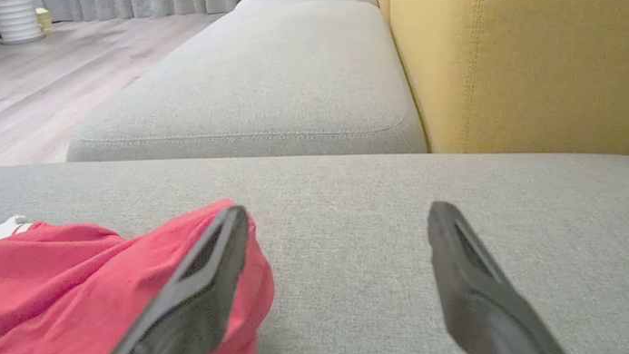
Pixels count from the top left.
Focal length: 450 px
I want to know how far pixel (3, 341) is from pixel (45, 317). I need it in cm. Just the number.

2

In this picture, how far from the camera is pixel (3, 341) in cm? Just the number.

22

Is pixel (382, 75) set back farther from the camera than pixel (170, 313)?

Yep.

